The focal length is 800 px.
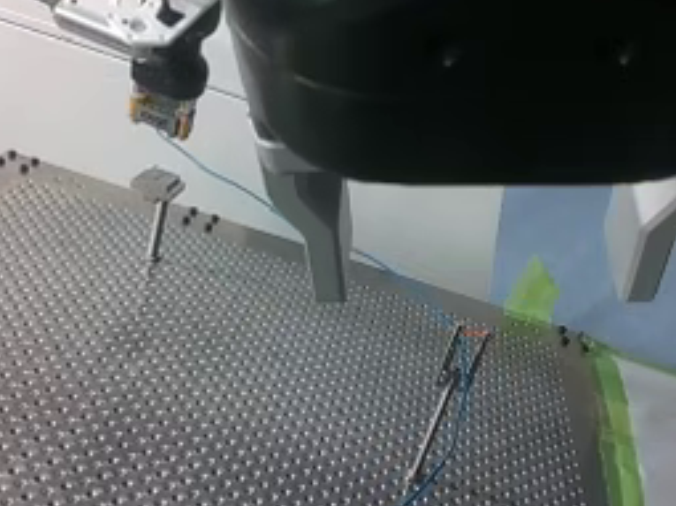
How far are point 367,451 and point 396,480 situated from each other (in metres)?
0.041

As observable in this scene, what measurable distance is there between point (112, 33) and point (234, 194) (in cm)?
87.8

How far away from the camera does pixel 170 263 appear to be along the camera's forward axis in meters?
0.971

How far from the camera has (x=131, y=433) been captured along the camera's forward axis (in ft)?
2.307

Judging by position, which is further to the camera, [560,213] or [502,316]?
[560,213]

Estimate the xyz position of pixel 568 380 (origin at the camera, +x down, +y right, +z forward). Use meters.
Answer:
(0.158, 0.286, 0.977)

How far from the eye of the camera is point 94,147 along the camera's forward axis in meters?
1.588

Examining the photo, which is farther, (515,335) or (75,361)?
(515,335)

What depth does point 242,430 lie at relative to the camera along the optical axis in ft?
2.430

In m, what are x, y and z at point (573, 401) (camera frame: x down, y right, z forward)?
(0.177, 0.280, 0.937)

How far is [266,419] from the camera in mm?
764

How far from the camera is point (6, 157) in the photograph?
3.598ft

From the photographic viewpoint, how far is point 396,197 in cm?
152.5

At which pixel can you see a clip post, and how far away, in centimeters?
(449,380), 70.0 centimeters

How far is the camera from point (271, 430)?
2.465 feet

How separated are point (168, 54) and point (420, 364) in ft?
1.402

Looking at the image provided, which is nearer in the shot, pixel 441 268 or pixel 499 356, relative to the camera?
pixel 499 356

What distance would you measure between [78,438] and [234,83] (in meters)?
0.977

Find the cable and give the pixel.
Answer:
(444, 462)
